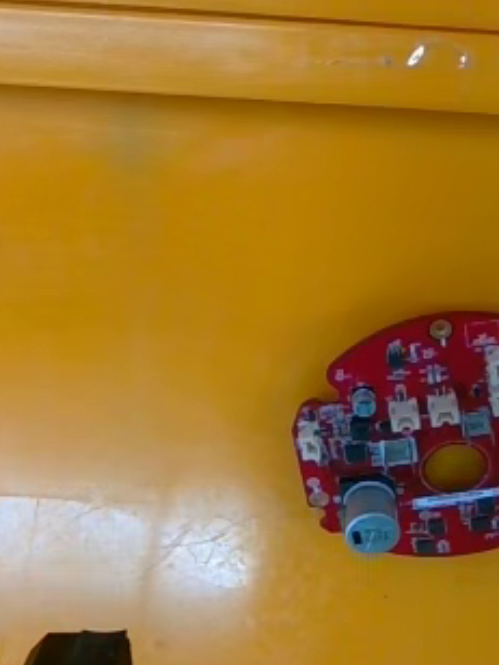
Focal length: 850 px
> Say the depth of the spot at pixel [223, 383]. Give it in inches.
10.2
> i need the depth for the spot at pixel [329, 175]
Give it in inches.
9.0
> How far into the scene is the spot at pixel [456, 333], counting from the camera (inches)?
9.2
